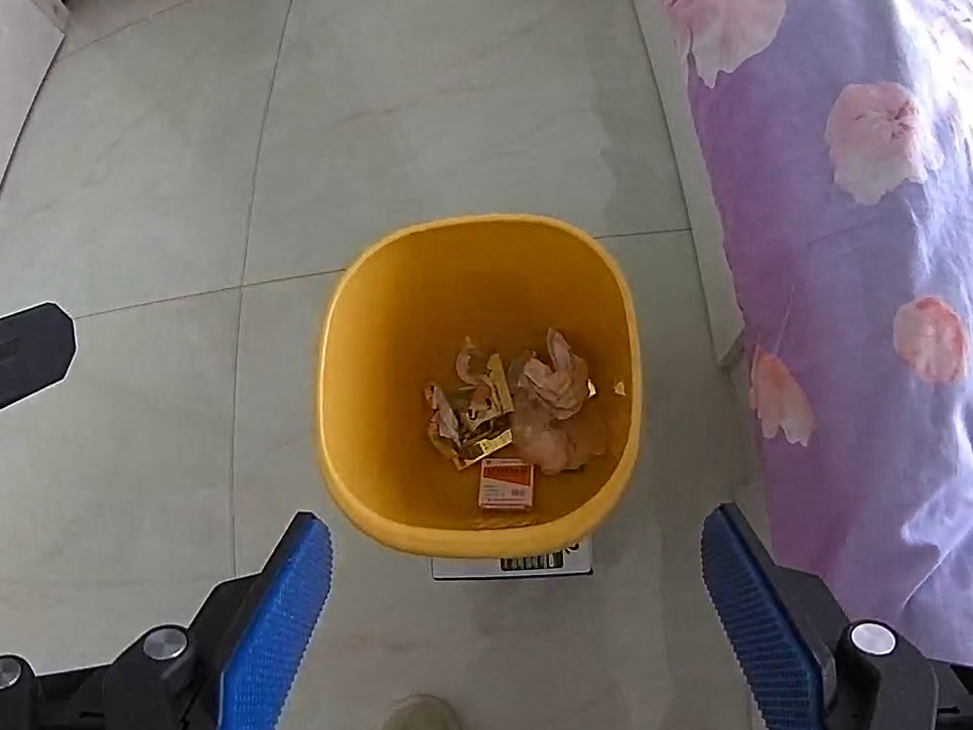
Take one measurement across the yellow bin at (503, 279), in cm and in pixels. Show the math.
Real size: about 22.7 cm
Edge pixels: (478, 216), (478, 557)
Size in the image = 557 - 216 = 341 px
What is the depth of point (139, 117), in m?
1.017
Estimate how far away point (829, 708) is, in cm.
6.7
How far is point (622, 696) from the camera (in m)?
0.657
